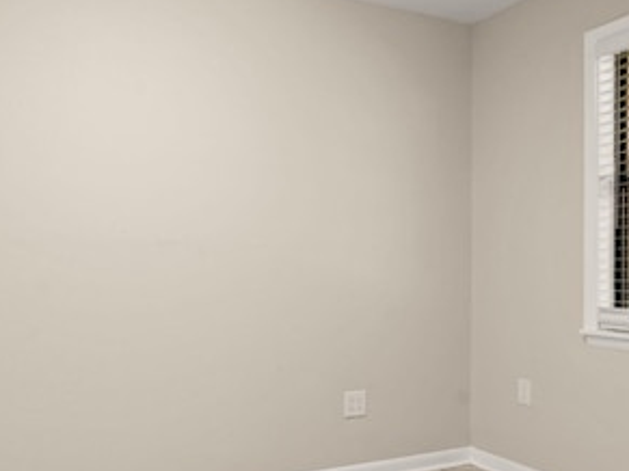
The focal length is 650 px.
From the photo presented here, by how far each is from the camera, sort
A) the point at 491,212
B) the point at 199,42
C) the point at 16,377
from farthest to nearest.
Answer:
1. the point at 491,212
2. the point at 199,42
3. the point at 16,377

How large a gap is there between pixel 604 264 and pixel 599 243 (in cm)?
10

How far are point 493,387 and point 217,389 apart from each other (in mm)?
1540

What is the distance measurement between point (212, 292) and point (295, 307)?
17.3 inches

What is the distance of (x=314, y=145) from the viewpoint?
127 inches

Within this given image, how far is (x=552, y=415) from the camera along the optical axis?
3.21 metres

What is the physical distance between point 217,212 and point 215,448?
108cm

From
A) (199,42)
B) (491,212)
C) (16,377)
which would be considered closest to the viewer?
(16,377)

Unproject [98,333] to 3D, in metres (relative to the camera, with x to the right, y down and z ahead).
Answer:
(-0.92, 0.42, 2.64)

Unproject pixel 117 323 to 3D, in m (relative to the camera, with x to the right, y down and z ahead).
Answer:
(-0.85, 0.38, 2.69)

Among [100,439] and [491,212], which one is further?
[491,212]

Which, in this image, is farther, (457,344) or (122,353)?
(457,344)

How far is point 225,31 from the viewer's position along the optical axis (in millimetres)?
3008

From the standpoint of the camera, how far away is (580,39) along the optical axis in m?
3.16

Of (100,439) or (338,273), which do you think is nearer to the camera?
(100,439)

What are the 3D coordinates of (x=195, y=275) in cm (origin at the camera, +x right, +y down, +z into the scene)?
(-55, 18, 289)

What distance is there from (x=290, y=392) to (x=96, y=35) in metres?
1.84

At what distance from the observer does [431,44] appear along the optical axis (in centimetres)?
365

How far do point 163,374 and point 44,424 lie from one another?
53 centimetres

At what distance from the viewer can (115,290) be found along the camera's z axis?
8.83ft

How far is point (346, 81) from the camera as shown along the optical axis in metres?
3.35

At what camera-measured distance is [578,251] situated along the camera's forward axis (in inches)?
123

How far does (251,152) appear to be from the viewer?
305cm
